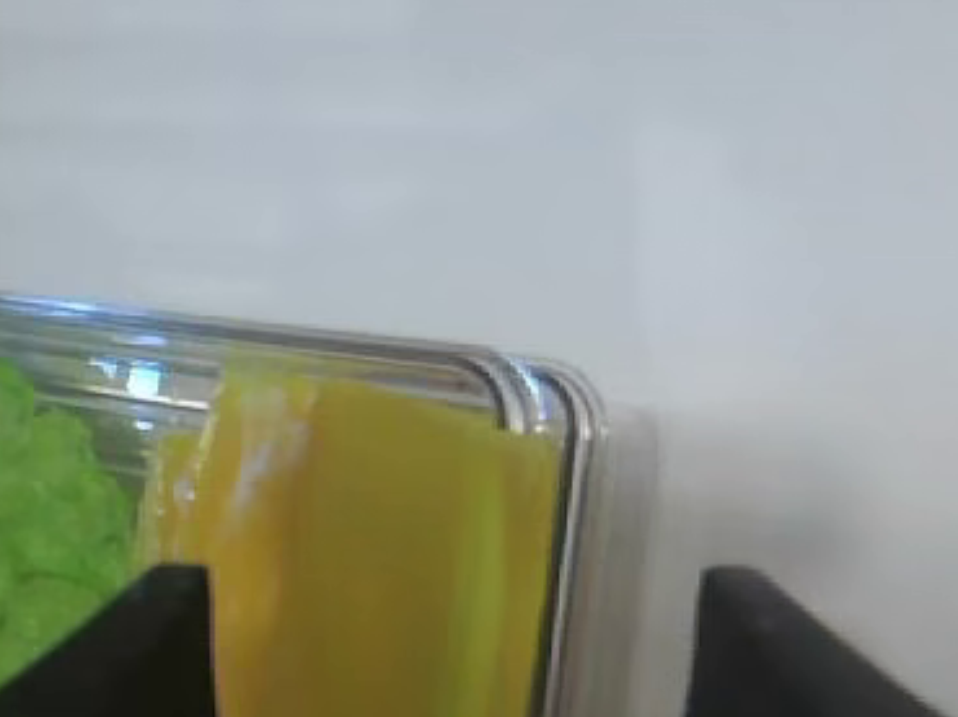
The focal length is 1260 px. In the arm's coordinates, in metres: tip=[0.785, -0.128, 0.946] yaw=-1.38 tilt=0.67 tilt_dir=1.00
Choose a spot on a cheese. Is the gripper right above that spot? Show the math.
Cheese: at (356, 702)
Going straight down, the gripper lands at: (562, 631)
Offset right in the picture: about -0.037 m
Offset up in the picture: about -0.013 m
Picture right, in the arm's axes = (cos(yaw), sin(yaw)) = (cos(-1.38), sin(-1.38)) = (0.190, -0.982)
Picture up, in the arm's axes = (-sin(yaw), cos(yaw)) = (0.982, 0.190)
Move = offset right * picture right + offset up * picture up = -0.037 * (0.190, -0.982) + (-0.013) * (0.982, 0.190) = (-0.020, 0.034) m
New position = tip + move = (0.785, -0.128) + (-0.020, 0.034) = (0.765, -0.094) m
Distance to move = sqrt((-0.020)^2 + 0.034^2) = 0.039 m
Lined up (within 0.02 m)? 0.039 >= 0.02, so no
